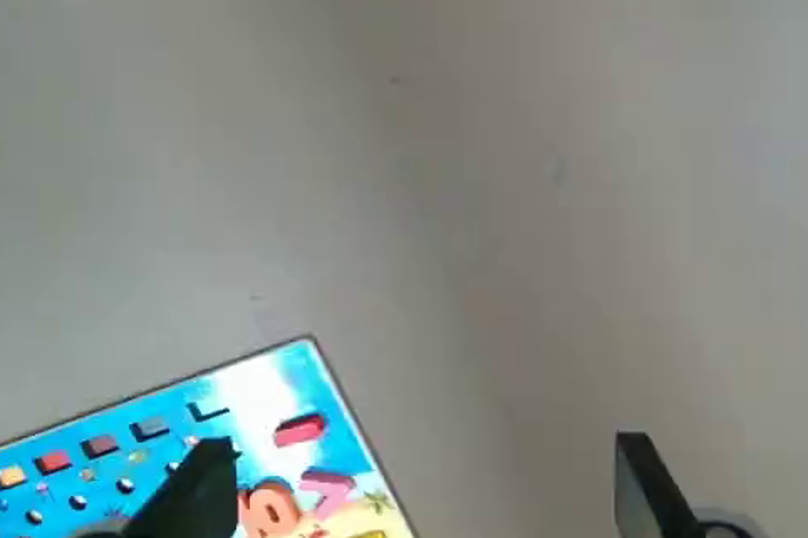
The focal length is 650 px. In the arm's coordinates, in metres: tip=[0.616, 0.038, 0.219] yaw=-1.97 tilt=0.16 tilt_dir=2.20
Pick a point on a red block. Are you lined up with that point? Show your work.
Red block: pixel (309, 426)
Going straight down, the gripper lands at: (484, 212)
Offset right in the image: about -0.110 m
Offset up in the image: about -0.141 m
Image right, in the arm's axes = (cos(yaw), sin(yaw)) = (cos(-1.97), sin(-1.97)) = (-0.389, -0.921)
Image up, in the arm's axes = (-sin(yaw), cos(yaw)) = (0.921, -0.389)
Move = offset right * image right + offset up * image up = -0.110 * (-0.389, -0.921) + (-0.141) * (0.921, -0.389) = (-0.087, 0.156) m
Target = tip + move = (0.616, 0.038) + (-0.087, 0.156) = (0.529, 0.194) m
Length of the move = sqrt((-0.087)^2 + 0.156^2) = 0.179 m
Lined up (within 0.02 m)? 0.179 >= 0.02, so no
